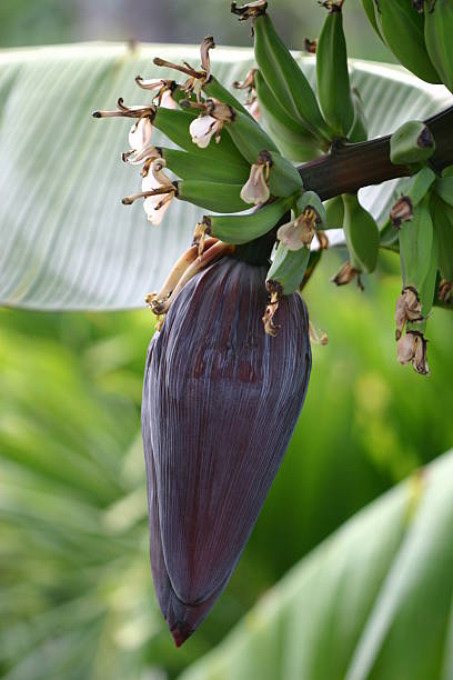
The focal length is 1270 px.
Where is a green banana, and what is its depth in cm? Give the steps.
Position in the image: (287, 78)
Edges: (254, 19), (324, 141)
Size in pixels = sqrt((324 - 254)^2 + (141 - 19)^2) = 141 px
Actual size ≈ 9.1 cm
Depth = focal length * actual size / size in pixels = 1270 * 9.1 / 141 = 82.0 cm
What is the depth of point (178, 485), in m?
0.690
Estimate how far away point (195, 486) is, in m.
0.687
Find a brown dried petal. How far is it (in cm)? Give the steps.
Position in the image: (421, 356)
Edges: (420, 333), (422, 375)
Size in pixels = sqrt((422 - 420)^2 + (375 - 333)^2) = 42 px
Actual size ≈ 2.3 cm
Depth = focal length * actual size / size in pixels = 1270 * 2.3 / 42 = 69.5 cm
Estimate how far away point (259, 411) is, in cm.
68.2
